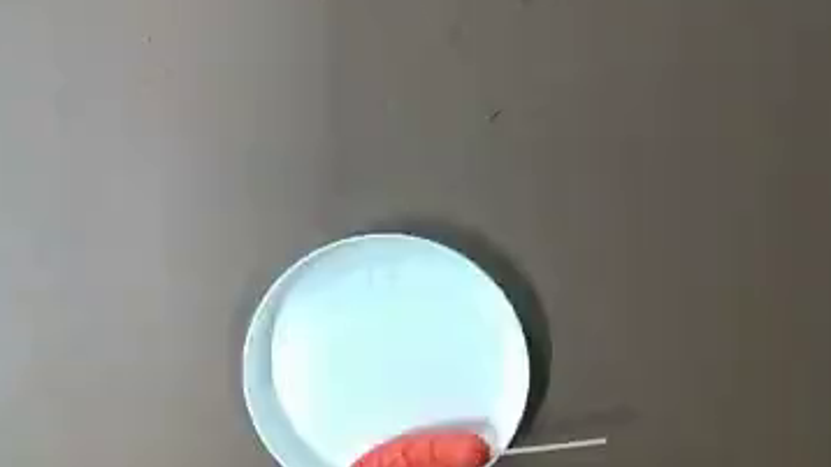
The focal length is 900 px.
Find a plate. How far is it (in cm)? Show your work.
Pixel: (381, 338)
Edge pixels: (249, 410), (514, 309)
Apparent size = sqrt((514 - 249)^2 + (410 - 309)^2) = 284 px
Physical size ≈ 18.3 cm
Depth = focal length * physical size / apparent size = 900 * 18.3 / 284 = 58.0 cm
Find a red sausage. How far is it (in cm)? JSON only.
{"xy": [428, 454], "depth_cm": 57.1}
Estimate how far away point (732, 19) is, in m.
0.564
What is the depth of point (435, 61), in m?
0.569
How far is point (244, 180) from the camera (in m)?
0.579
